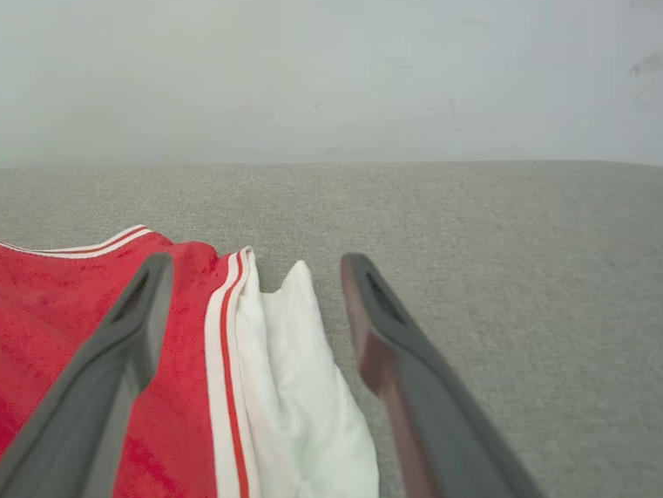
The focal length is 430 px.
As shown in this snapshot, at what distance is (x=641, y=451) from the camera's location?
0.654 ft

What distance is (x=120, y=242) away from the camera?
0.911 feet

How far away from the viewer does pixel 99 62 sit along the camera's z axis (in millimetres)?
481

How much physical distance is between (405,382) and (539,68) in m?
0.537

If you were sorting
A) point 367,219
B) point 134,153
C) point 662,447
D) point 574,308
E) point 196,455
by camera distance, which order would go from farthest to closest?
1. point 134,153
2. point 367,219
3. point 574,308
4. point 662,447
5. point 196,455

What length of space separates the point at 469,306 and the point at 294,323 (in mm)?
100

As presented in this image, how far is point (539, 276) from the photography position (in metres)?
0.276

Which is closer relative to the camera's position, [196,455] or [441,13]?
[196,455]

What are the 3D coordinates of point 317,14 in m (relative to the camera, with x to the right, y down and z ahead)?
(-0.015, -0.259, 0.464)

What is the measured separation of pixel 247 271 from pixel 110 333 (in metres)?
0.169

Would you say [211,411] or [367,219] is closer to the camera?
[211,411]

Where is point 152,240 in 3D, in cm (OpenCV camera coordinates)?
(-12.3, -0.6, 27.8)

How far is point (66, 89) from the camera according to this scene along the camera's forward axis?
0.500m

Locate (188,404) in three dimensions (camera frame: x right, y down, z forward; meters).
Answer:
(-0.066, 0.072, 0.189)

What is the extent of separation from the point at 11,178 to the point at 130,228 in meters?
0.192

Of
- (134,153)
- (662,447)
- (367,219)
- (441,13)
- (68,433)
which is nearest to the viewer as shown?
(68,433)

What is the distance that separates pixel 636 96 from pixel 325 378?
54.3cm

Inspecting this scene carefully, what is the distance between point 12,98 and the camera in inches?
19.79

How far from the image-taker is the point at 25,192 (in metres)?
0.342

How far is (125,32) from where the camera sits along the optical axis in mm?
461

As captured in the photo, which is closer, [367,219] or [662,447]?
[662,447]

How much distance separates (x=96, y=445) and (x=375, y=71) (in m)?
0.515

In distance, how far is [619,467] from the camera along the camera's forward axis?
193 millimetres
